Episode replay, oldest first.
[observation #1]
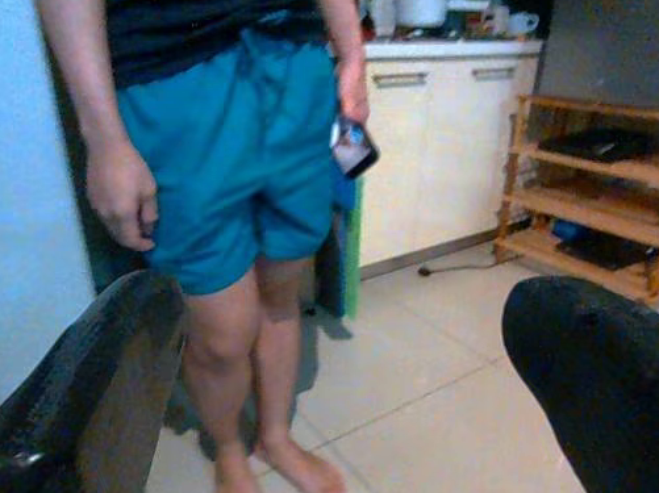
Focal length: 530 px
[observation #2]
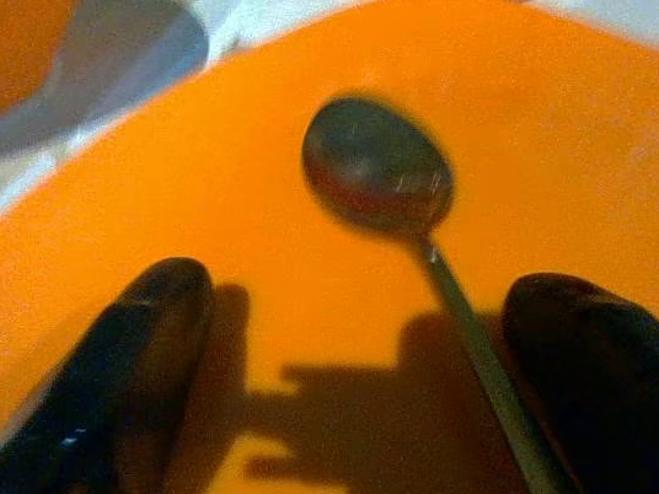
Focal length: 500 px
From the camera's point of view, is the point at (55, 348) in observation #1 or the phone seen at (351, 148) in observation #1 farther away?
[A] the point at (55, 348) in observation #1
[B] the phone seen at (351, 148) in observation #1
B
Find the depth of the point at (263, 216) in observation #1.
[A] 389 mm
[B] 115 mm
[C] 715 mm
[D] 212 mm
C
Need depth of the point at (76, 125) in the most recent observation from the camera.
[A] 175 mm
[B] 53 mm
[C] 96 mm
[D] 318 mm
A
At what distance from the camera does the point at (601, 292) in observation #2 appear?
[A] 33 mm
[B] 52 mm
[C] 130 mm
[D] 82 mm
D
